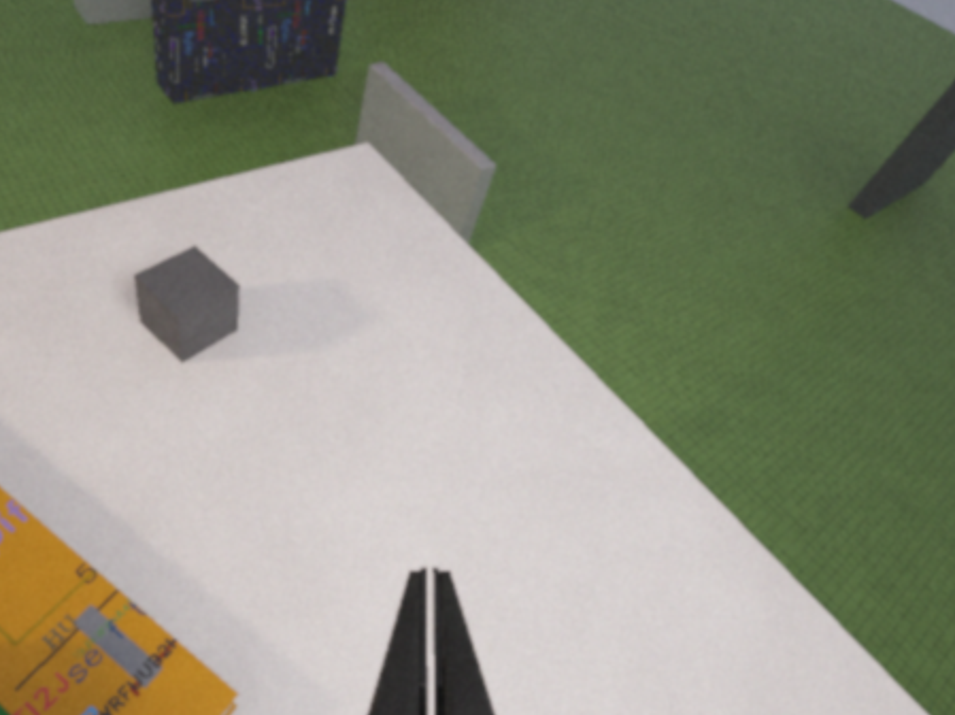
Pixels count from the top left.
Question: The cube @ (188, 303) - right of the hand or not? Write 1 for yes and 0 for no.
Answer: 0

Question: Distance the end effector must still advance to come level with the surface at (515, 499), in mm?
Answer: Something like 251 mm.

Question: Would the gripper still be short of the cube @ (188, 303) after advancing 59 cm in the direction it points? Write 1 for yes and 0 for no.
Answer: 0

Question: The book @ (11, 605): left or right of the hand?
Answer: Left, that's it.

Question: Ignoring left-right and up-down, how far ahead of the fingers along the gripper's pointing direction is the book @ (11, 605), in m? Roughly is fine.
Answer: 0.14 m from the fingertips.

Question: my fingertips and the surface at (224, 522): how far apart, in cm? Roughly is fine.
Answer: Looks like 24 cm.

